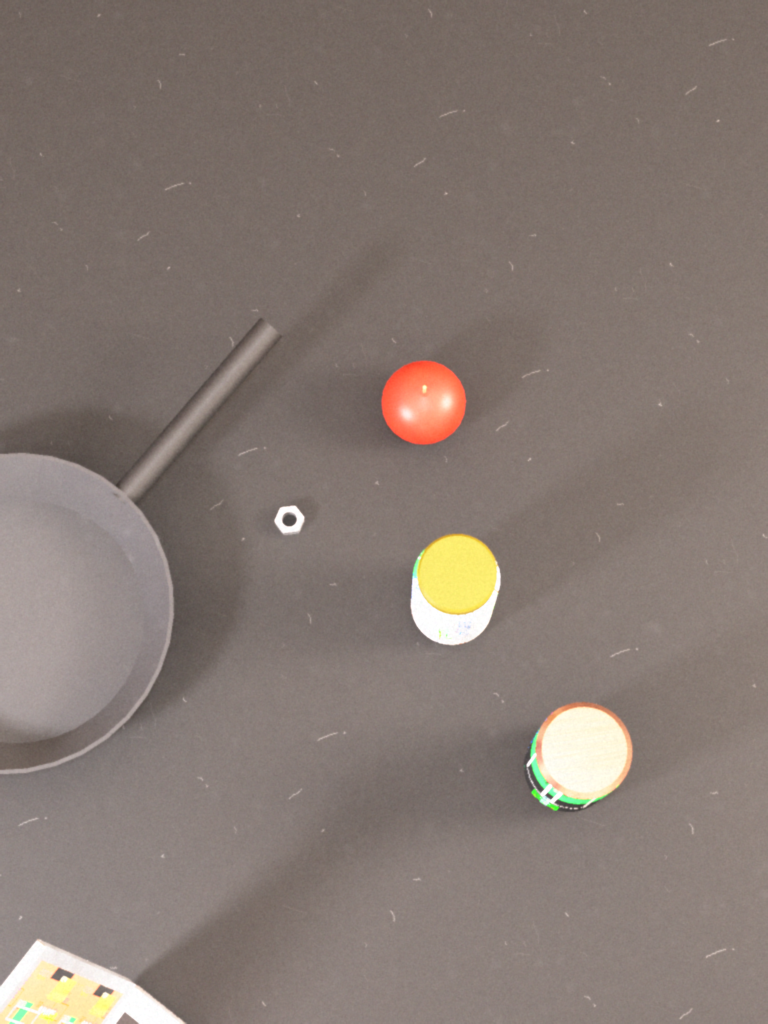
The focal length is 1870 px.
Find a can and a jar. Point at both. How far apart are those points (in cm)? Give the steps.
Can: at (577, 757), depth ≈ 127.4 cm
Jar: at (454, 588), depth ≈ 129.8 cm
Gap in the image plane ≈ 14.1 cm
Depth gap = 129.8 - 127.4 = 2.4 cm
Straight-line distance = √(gap in the image plane² + depth gap²) = √(14.1² + 2.4²) = 14.3 cm
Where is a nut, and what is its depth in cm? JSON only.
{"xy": [287, 512], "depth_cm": 143.3}
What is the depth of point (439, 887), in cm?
137.4
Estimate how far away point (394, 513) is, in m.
1.440
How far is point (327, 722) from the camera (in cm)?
140.2
